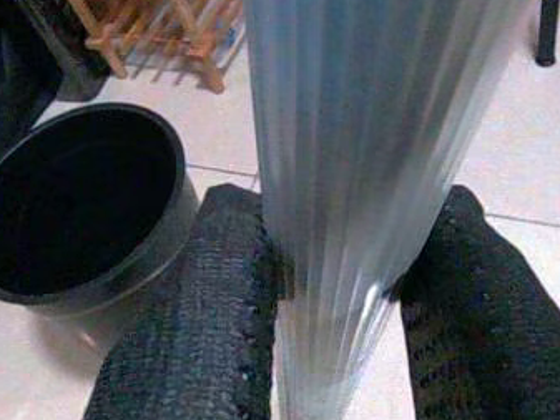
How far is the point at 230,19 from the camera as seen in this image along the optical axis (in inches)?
44.30

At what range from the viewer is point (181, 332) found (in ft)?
0.21

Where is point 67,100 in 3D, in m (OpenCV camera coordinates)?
(-0.380, -0.198, 1.183)

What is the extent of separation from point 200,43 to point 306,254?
959 millimetres

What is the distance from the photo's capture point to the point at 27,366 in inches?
36.16

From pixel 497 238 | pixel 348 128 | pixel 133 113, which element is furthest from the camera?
pixel 133 113

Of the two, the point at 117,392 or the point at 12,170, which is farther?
the point at 12,170

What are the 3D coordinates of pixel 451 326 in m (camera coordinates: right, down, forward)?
(0.020, 0.013, 0.078)

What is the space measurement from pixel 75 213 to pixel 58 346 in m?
0.19

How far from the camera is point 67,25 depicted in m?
1.08

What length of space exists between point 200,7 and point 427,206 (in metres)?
1.19

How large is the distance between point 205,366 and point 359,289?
26 mm

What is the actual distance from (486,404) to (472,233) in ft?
0.07

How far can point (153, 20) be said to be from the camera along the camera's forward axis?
1228 mm

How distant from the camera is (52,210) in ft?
2.75

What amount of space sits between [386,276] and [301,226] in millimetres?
13

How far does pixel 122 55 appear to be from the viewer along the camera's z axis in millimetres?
1169

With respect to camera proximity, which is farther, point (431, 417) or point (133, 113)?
point (133, 113)

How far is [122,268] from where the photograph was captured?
650 millimetres

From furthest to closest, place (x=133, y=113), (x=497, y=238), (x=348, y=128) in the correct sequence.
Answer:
(x=133, y=113)
(x=497, y=238)
(x=348, y=128)

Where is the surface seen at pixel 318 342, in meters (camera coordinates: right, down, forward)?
(0.006, 0.020, 0.106)

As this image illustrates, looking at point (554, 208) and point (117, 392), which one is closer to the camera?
point (117, 392)

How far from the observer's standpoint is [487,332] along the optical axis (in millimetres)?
70
